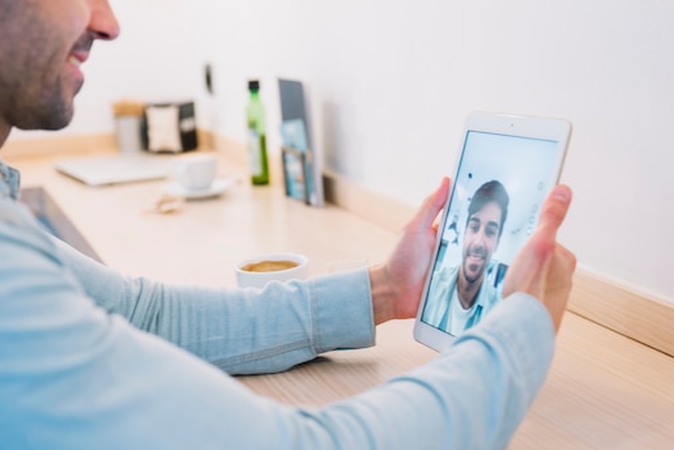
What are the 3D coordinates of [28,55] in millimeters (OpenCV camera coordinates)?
(-261, -143, 640)

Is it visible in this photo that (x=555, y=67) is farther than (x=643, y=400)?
Yes

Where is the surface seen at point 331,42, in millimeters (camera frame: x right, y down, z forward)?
(-13, -394, 1629)

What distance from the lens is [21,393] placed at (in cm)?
48

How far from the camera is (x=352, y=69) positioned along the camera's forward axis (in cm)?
157

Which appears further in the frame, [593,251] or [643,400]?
[593,251]

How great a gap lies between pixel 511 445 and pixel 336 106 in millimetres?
1066

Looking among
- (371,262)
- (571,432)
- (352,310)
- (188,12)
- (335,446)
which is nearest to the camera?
(335,446)

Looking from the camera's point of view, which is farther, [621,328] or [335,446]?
[621,328]

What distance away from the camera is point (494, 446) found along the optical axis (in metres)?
0.61

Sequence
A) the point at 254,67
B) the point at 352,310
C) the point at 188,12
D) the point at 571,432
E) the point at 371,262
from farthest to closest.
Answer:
the point at 188,12 > the point at 254,67 > the point at 371,262 > the point at 352,310 > the point at 571,432

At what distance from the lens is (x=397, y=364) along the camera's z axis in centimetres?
89

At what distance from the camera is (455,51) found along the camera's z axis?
1.24 m

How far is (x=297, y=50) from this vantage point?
1787 mm

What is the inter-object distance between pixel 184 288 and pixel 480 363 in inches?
16.6

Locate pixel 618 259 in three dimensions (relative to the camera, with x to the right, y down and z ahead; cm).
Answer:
(36, 4, 97)

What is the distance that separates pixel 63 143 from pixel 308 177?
1142 mm

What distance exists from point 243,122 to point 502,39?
3.88ft

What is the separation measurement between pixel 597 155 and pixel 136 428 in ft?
2.32

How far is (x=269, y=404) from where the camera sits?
558 millimetres

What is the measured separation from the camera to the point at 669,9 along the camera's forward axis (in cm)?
85

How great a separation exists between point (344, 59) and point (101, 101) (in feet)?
3.96

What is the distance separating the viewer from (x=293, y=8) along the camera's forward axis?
1777 millimetres
